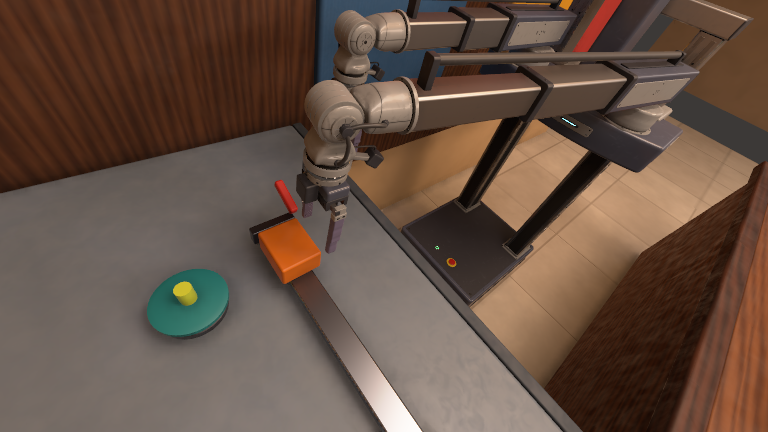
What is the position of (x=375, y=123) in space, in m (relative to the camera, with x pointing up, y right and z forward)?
(0.114, -0.010, 0.372)

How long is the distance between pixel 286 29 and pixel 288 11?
4.0 cm

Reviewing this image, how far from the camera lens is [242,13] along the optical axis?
668mm

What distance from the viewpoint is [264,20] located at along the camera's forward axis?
705mm

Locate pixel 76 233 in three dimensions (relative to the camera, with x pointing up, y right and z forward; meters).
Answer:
(-0.034, -0.596, 0.584)

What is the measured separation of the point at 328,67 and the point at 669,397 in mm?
1144

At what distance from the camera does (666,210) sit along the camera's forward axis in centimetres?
256.0

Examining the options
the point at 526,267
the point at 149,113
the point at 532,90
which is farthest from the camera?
the point at 526,267

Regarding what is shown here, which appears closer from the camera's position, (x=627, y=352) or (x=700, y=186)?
(x=627, y=352)

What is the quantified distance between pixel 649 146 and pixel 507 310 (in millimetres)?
1080

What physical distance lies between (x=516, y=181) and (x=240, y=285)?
2.279 metres

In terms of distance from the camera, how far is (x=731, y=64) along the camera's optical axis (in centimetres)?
449.3

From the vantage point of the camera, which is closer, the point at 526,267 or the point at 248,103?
the point at 248,103

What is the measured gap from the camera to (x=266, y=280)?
60.1 cm

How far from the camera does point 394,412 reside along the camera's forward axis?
47.6cm

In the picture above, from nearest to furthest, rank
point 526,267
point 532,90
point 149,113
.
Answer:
1. point 532,90
2. point 149,113
3. point 526,267

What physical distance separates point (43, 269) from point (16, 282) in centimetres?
3.5

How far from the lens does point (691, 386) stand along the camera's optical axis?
641mm

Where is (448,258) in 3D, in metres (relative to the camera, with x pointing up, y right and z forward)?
(-0.202, 0.307, 1.435)

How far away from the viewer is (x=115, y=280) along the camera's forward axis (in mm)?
544

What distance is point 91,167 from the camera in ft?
2.263

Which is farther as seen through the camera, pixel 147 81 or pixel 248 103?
pixel 248 103

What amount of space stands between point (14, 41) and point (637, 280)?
2384 mm
